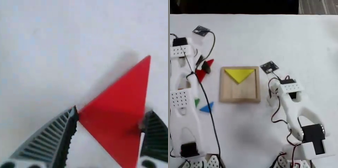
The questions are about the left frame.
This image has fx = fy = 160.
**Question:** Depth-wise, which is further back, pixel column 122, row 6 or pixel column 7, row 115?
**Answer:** pixel column 7, row 115

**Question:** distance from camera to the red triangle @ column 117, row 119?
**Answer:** 11.8 centimetres

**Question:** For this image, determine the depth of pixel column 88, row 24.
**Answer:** 10.8 centimetres

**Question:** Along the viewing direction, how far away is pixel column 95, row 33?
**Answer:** 11.0 centimetres

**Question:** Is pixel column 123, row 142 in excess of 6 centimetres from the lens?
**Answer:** yes

